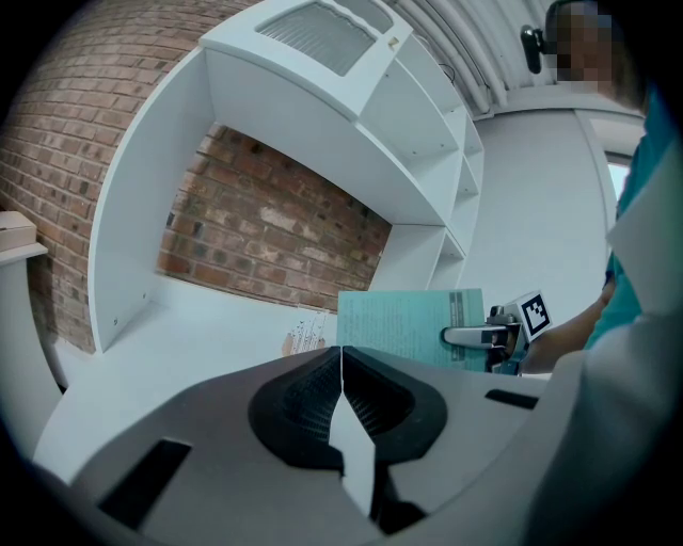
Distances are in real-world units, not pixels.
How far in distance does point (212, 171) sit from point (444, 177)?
744 millimetres

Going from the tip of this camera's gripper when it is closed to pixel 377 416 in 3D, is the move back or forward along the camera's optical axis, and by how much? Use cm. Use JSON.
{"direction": "back", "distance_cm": 4.3}

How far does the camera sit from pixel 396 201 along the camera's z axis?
44.4cm

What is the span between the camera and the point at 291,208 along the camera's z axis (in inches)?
19.51

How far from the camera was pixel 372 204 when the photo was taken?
537 millimetres

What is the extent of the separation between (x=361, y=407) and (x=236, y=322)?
0.420 m

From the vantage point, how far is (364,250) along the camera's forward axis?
69.1cm

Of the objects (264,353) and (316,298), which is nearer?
(264,353)

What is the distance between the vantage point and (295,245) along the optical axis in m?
0.535

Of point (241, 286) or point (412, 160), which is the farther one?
point (412, 160)

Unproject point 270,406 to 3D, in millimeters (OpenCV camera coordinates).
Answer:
(-23, 46, 42)

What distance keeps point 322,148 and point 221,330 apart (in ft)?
1.714

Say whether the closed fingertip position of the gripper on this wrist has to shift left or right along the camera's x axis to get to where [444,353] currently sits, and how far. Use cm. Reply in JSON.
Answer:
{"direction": "right", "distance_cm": 15.7}

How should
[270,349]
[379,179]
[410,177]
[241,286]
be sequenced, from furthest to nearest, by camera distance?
[241,286] > [270,349] > [379,179] > [410,177]

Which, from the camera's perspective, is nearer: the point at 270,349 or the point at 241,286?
the point at 270,349

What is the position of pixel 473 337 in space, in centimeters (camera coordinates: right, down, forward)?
(19.7, 9.8, 18.7)

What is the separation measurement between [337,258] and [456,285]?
0.526 meters

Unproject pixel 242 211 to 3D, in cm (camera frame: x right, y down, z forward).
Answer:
(-28.9, -17.9, 42.3)

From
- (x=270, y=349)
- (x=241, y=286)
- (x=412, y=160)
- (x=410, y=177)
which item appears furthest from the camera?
(x=412, y=160)

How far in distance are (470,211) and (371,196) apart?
0.533 meters

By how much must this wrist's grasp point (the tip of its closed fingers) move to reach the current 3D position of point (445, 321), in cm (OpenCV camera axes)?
(16.2, 2.7, 11.5)

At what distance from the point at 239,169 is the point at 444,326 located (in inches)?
24.60

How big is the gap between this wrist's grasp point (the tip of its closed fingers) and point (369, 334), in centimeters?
14.9

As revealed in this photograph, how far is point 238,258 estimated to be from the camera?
1.483ft

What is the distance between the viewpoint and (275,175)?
44.0 cm

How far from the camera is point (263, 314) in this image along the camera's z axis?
41.8 cm

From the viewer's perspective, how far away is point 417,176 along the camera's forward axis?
56.1 centimetres
